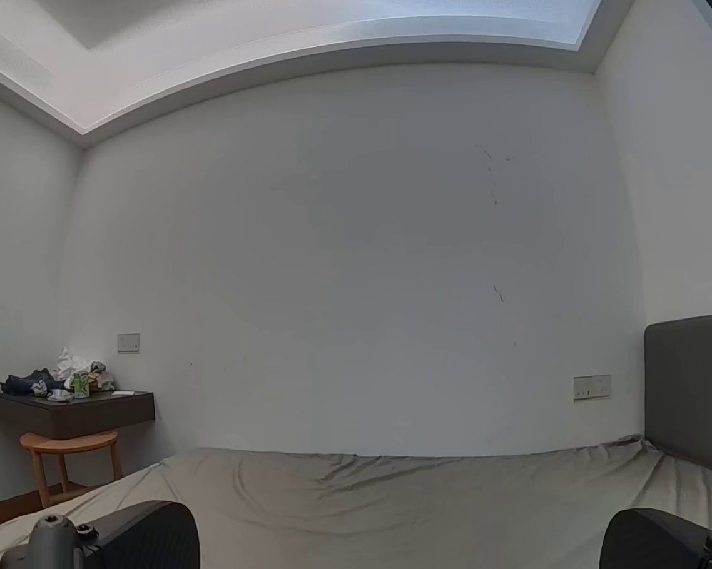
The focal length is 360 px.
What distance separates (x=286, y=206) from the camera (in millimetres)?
1588

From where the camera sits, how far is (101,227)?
1.840 metres

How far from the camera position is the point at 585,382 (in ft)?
3.929

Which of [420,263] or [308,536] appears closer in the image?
[308,536]

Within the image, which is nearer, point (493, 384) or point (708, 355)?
point (708, 355)

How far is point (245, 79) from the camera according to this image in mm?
1725

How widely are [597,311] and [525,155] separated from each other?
0.762 metres

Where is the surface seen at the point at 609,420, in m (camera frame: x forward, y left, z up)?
(1.140, -1.045, -0.543)

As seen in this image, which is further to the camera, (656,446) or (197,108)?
(197,108)

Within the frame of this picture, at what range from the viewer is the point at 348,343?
4.651 ft

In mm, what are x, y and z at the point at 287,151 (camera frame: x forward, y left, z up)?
(1649, 339, 644)

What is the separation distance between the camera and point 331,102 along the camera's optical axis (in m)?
1.664

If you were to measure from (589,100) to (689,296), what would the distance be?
1135 millimetres

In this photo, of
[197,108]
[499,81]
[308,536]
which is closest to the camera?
[308,536]

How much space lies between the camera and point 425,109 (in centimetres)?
156.5

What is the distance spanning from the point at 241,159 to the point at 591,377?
1897 millimetres

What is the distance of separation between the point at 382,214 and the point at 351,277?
0.300 metres

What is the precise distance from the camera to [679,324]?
35.53 inches

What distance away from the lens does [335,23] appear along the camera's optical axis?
167.7cm

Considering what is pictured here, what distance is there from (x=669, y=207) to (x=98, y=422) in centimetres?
247.3

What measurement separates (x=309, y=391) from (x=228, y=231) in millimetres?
835

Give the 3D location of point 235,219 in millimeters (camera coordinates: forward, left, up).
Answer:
(1630, 571, 316)

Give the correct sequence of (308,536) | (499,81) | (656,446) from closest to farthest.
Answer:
1. (308,536)
2. (656,446)
3. (499,81)
